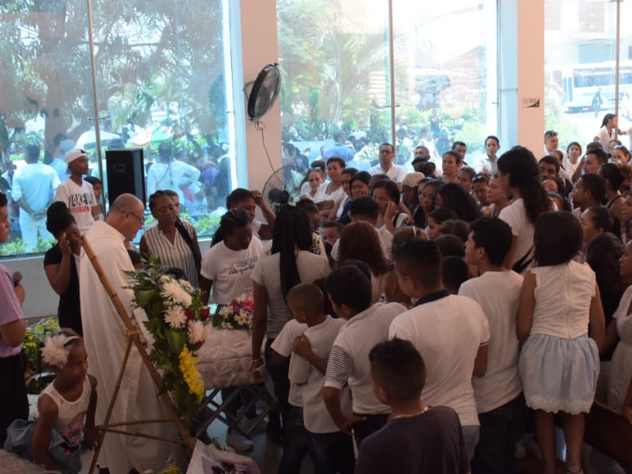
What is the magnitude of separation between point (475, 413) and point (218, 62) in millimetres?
8025

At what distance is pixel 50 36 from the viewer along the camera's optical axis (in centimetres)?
928

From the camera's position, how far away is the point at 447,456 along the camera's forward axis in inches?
90.8

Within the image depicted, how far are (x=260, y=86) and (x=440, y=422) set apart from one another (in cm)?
756

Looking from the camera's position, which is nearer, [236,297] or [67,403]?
[67,403]

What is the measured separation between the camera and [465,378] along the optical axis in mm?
2869

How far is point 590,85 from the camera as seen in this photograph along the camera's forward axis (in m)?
12.9

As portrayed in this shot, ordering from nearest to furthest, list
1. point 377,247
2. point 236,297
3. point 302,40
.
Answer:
point 377,247, point 236,297, point 302,40

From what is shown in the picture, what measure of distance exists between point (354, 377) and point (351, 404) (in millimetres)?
268

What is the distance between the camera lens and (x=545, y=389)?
10.5 feet

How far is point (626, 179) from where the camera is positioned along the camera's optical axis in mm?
7020

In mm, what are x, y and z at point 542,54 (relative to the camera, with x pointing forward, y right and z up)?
(11481, 3605, 2902)

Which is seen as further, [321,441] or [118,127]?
[118,127]

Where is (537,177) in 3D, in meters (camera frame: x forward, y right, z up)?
(4.19, 1.28, 0.35)

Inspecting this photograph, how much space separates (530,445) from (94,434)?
224 centimetres

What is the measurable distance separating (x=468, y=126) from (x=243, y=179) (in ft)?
13.4

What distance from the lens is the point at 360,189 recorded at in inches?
267

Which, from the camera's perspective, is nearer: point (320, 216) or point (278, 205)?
point (320, 216)

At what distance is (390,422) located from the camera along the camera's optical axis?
2290 mm

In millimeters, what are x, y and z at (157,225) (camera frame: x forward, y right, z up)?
(5443, -1148, 85)

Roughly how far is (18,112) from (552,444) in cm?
793

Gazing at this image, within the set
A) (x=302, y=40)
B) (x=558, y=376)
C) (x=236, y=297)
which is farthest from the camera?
(x=302, y=40)

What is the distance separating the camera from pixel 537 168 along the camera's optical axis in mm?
4219
